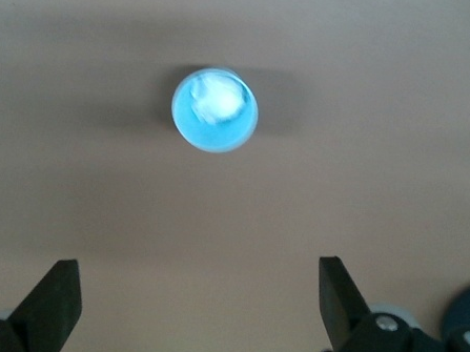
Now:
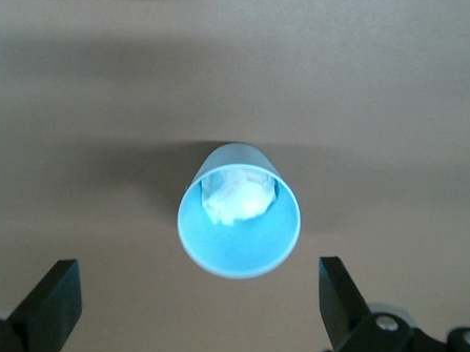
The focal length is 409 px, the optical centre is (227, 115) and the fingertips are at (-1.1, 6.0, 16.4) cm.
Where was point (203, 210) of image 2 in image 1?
[192, 112]
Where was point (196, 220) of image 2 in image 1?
[187, 117]
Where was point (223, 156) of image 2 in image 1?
[205, 70]
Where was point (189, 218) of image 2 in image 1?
[182, 115]
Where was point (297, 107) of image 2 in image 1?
[262, 40]
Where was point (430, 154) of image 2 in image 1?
[362, 78]
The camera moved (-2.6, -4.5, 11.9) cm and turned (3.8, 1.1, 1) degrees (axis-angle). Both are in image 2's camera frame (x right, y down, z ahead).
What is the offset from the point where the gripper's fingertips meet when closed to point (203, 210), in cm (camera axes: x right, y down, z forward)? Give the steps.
Match in image 1: (192, 112)
Lens distortion: small
With the camera's turn undone = (192, 112) rotated by (-3.8, -1.1, -1) degrees = (184, 140)
Disparity in y = 140 - 210 = -70 px
Pixels from centre = 140 - 115 = 25 px
Depth = (focal length * move down - pixels from centre * move ahead) / disparity = (409 * (-4.5) - 25 * 11.9) / (-70) = (-1840.5 - 297.5) / (-70) = -2138 / (-70) = 30.5 cm
Right of the camera = (x - centre x) * depth / focal length = (203 - 227) * 30.5 / 409 = -1.8 cm
Down from the camera = (y - centre y) * depth / focal length = (210 - 115) * 30.5 / 409 = 7.1 cm
Offset = (right, down, depth) - fingertips = (-1.8, 7.1, 30.5) - (-1.1, 6.0, 16.4) = (-0.7, 1.1, 14.1) cm
Is that point where the fingertips would close? no
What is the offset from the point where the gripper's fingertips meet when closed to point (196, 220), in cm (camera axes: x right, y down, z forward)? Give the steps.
Match in image 1: (187, 117)
Lens distortion: small
With the camera's turn undone = (187, 117) rotated by (-3.8, -1.1, -1) degrees = (179, 145)
Disparity in y = 145 - 220 = -75 px
Pixels from centre = 145 - 115 = 30 px
Depth = (focal length * move down - pixels from centre * move ahead) / disparity = (409 * (-4.5) - 30 * 11.9) / (-75) = (-1840.5 - 357) / (-75) = -2197.5 / (-75) = 29.3 cm
Right of the camera = (x - centre x) * depth / focal length = (196 - 227) * 29.3 / 409 = -2.2 cm
Down from the camera = (y - centre y) * depth / focal length = (220 - 115) * 29.3 / 409 = 7.5 cm
Offset = (right, down, depth) - fingertips = (-2.2, 7.5, 29.3) - (-1.1, 6.0, 16.4) = (-1.1, 1.5, 12.9) cm
Is that point where the fingertips would close? no
